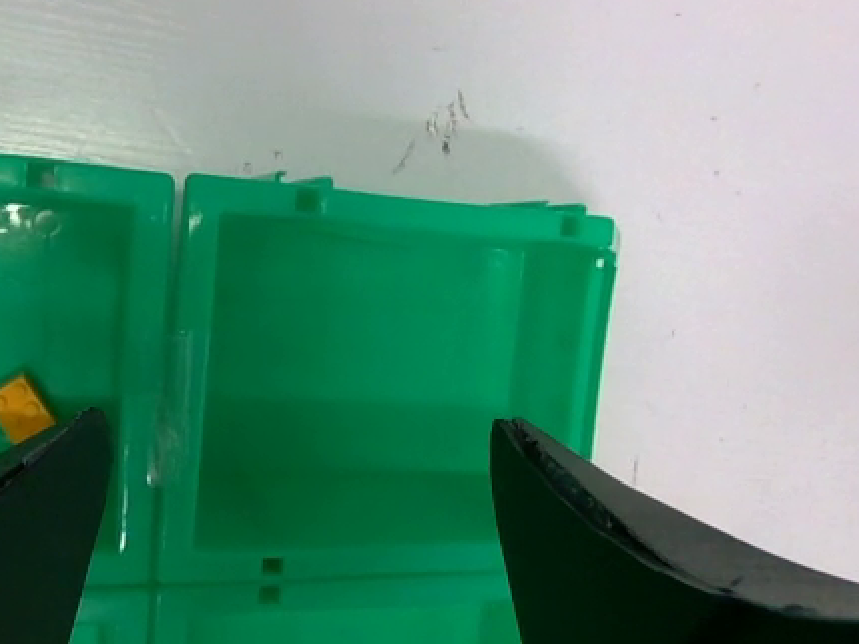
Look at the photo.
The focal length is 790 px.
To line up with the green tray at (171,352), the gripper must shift left.
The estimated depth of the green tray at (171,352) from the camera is 0.221 m.
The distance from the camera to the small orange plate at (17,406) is 0.277 m.
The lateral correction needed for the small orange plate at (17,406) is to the left.
